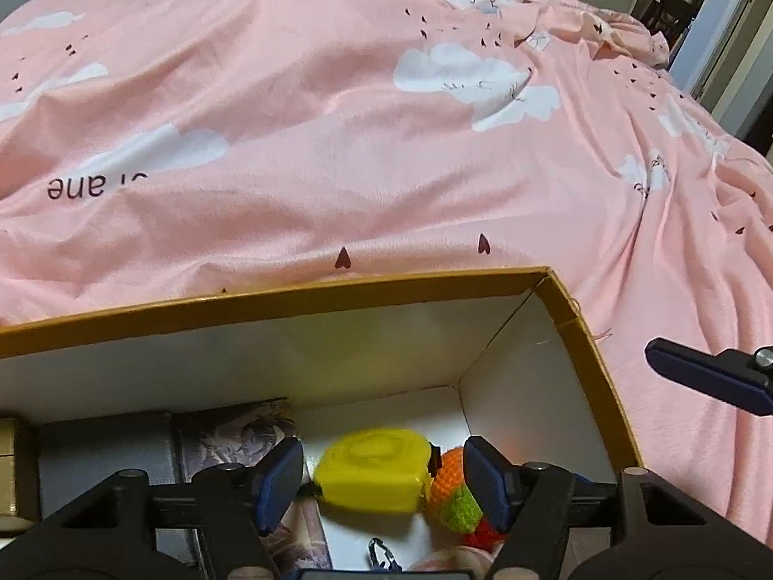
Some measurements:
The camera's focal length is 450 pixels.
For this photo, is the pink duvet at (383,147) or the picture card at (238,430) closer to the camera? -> The closer one is the picture card.
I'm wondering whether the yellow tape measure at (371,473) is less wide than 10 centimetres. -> Yes
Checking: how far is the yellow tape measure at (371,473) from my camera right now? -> Close to 19.4 centimetres.
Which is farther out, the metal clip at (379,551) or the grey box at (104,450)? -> The metal clip lies farther out.
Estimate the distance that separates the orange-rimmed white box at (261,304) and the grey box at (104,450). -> Straight line: 11.0 centimetres.
